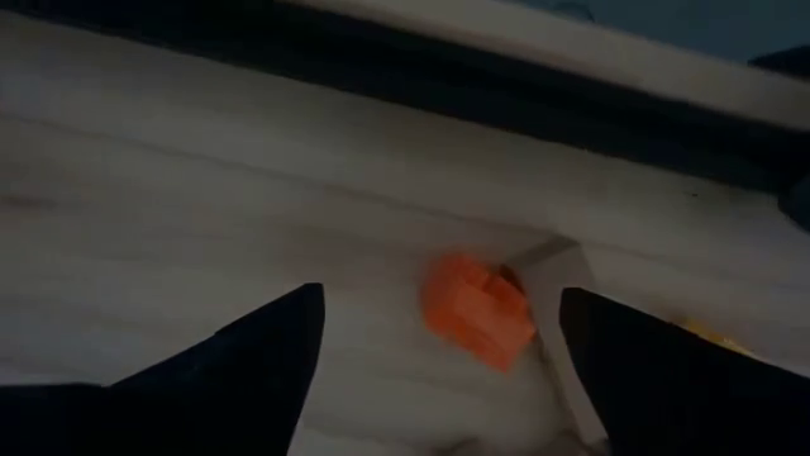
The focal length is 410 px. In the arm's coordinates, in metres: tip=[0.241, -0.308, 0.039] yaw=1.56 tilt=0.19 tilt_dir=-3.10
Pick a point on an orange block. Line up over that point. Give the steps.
Orange block: at (473, 303)
Spot straight below the gripper: (439, 266)
Gap right in the image ≈ 0.010 m
Gap up in the image ≈ -0.007 m
Image right, in the arm's axes = (cos(yaw), sin(yaw)) = (cos(1.56), sin(1.56)) = (0.011, 1.000)
Image up, in the arm's axes = (-sin(yaw), cos(yaw)) = (-1.000, 0.011)
Move = gap right × image right + gap up × image up = 0.010 × (0.011, 1.000) + (-0.007) × (-1.000, 0.011) = (0.007, 0.010) m
New position = tip + move = (0.241, -0.308) + (0.007, 0.010) = (0.248, -0.298) m
Distance to move = √(0.007² + 0.010²) = 0.012 m
Lined up already (within 0.02 m)? 0.012 < 0.02, so yes
